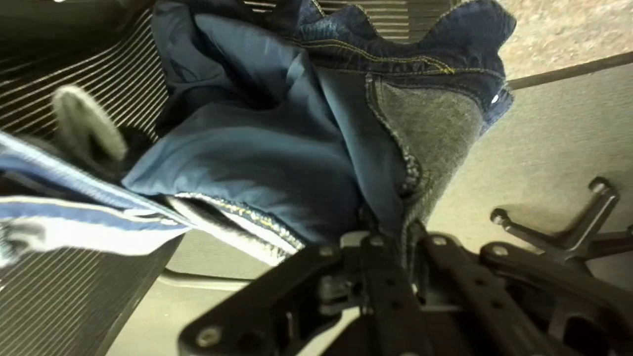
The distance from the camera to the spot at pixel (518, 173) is 1303 mm.
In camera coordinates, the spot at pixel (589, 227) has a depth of 1352 mm.
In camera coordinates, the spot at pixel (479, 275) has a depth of 100 mm.
